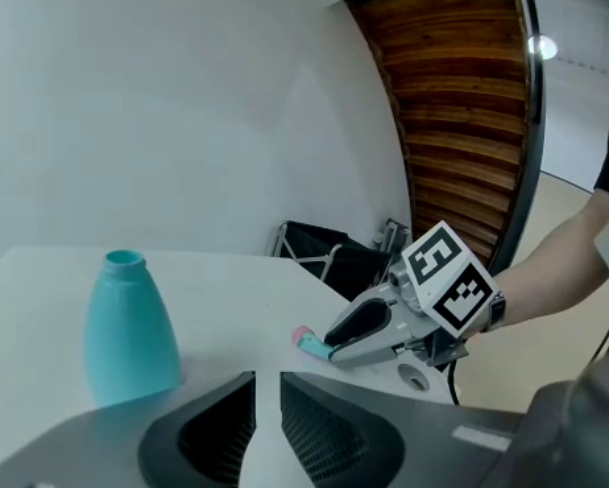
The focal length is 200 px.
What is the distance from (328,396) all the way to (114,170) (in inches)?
49.14

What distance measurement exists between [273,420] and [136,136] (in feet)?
4.08

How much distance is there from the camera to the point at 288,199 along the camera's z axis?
1.47 meters

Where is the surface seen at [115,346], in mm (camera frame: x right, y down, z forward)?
(-115, 60, 77)

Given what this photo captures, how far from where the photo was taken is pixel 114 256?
93 millimetres

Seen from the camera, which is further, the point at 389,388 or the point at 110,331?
the point at 389,388

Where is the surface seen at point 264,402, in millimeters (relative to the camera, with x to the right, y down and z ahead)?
(-38, 170, 168)

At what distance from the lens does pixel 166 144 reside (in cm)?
86.0

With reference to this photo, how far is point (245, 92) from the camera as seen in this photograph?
1.02 meters

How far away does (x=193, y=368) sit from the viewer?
0.571 feet

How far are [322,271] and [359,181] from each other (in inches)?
45.20

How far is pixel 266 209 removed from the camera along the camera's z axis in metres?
1.38

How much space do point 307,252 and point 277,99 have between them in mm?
1005

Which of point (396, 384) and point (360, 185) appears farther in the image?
point (360, 185)

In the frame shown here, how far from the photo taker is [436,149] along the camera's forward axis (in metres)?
1.94

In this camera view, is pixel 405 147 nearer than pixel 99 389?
No

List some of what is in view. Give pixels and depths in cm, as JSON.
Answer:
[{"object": "teal spray bottle", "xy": [131, 326], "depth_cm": 8.7}]

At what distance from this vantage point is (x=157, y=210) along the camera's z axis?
930mm
